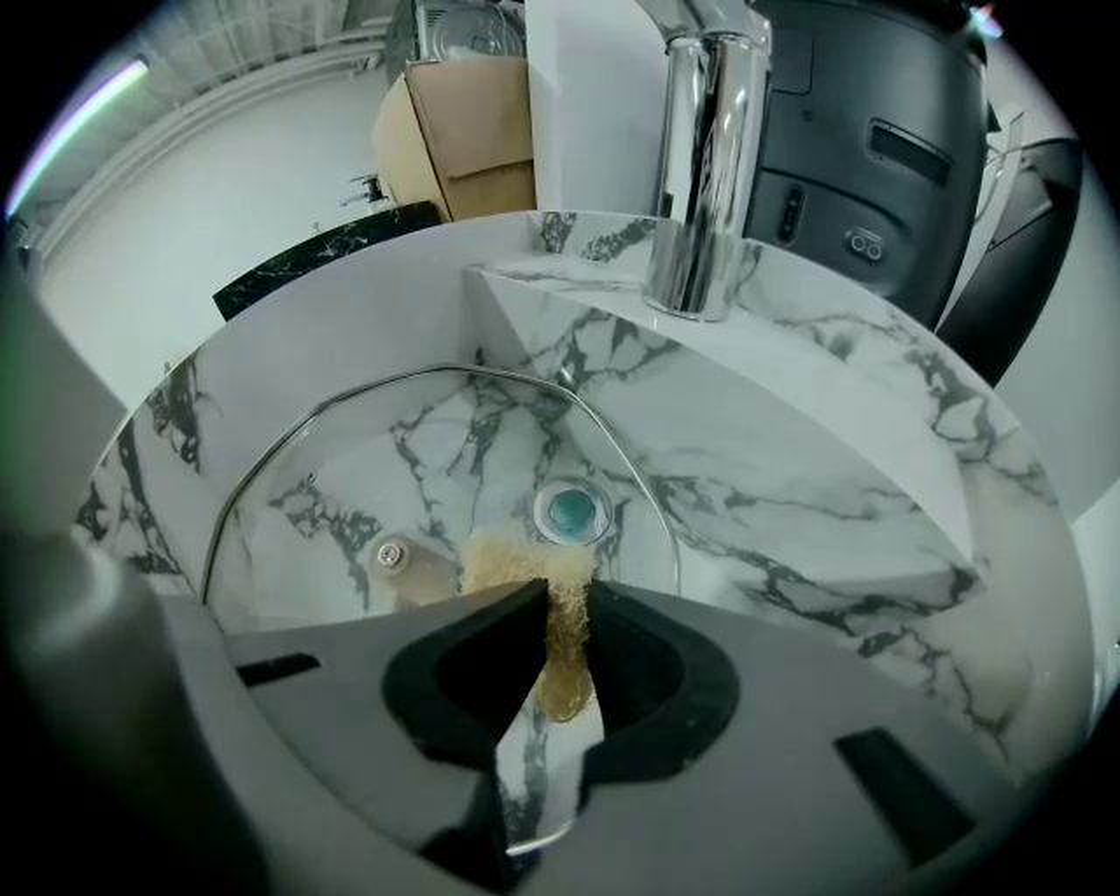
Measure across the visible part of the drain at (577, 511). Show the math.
Physical span ≈ 5.6 cm
Edges: (534, 511), (609, 511)
Span in pixels = 609 − 534 = 75 px
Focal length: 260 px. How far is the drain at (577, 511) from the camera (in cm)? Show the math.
Depth = focal length × physical span / span in pixels = 260 × 5.6 / 75 = 19.4 cm
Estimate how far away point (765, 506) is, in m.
0.106
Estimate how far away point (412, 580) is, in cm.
13.7
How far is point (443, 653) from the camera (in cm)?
5.1
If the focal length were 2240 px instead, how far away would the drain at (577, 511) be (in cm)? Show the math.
Depth = focal length × physical span / span in pixels = 2240 × 5.6 / 75 = 167.3 cm
